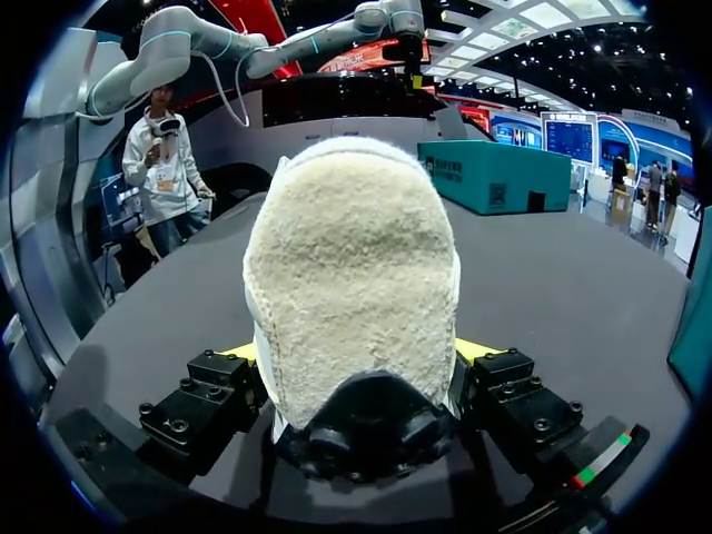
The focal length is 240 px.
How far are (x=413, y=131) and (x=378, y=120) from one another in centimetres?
41.8

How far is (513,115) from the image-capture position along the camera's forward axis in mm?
3692

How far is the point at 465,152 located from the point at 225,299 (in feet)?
1.551

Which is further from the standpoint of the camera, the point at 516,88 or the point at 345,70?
the point at 516,88

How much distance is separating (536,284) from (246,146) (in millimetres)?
2792

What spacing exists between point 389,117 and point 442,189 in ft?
7.386

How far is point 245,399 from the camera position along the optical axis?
6.8cm

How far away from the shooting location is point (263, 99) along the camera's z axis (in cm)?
207.2

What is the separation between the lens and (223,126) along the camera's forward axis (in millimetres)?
2101

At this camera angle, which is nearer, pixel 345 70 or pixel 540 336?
pixel 540 336

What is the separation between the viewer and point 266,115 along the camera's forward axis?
2138 mm

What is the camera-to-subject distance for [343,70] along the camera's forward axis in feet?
7.412

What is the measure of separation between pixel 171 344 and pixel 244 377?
149mm

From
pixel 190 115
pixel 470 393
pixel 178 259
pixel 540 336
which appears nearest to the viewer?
pixel 470 393

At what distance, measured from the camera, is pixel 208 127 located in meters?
2.078

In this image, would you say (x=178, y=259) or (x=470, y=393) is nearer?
(x=470, y=393)

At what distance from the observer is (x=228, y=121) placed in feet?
6.877

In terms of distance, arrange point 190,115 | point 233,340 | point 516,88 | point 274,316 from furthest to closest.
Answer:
point 516,88, point 190,115, point 233,340, point 274,316

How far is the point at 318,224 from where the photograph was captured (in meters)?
0.045

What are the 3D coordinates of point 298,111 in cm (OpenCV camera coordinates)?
(-68.8, -158.2, 217.7)

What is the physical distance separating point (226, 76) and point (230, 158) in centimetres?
140.4

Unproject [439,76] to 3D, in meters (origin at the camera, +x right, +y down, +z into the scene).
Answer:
(1.570, -3.600, 3.517)

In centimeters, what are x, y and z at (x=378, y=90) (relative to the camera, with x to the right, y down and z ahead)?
(19.6, -187.2, 219.3)
